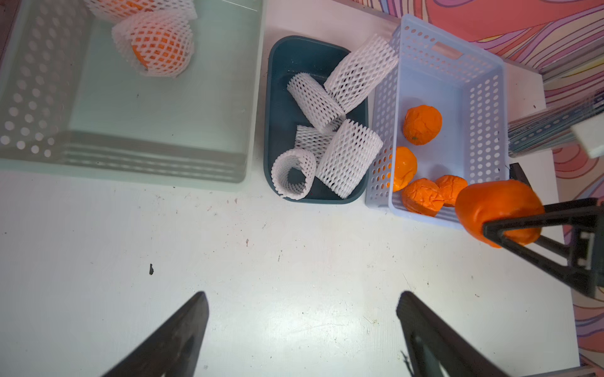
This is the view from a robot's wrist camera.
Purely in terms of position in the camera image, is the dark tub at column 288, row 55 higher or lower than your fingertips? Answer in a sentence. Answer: The dark tub at column 288, row 55 is higher in the camera image.
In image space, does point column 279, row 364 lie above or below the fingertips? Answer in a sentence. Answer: Point column 279, row 364 appears below the fingertips in the image.
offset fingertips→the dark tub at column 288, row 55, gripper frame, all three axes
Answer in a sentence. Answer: Expressed in the hand's own frame, the displacement to the dark tub at column 288, row 55 is 0.024 m to the left, 0.110 m up and 0.339 m forward.
